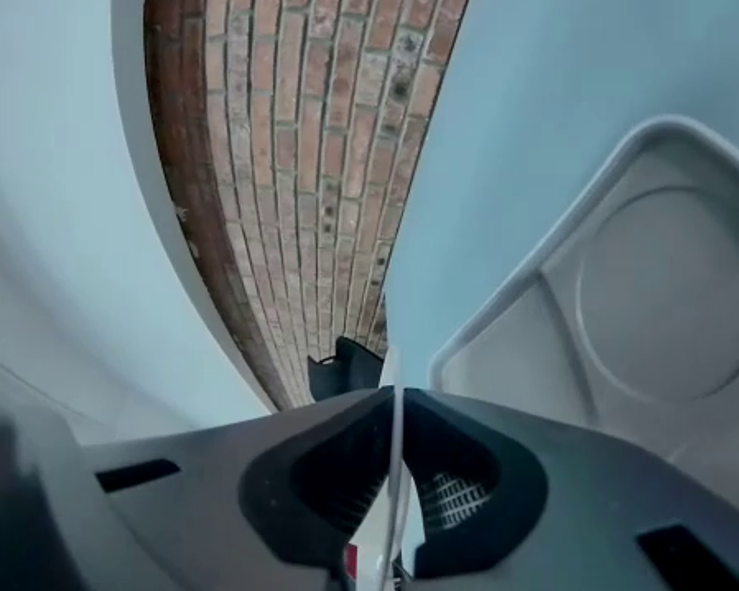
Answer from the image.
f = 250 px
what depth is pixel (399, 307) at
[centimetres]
approx. 65.3 centimeters
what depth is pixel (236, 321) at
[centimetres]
approx. 118.8 centimeters
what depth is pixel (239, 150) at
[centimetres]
approx. 55.7 centimeters
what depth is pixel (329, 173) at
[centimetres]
approx. 60.9 centimeters
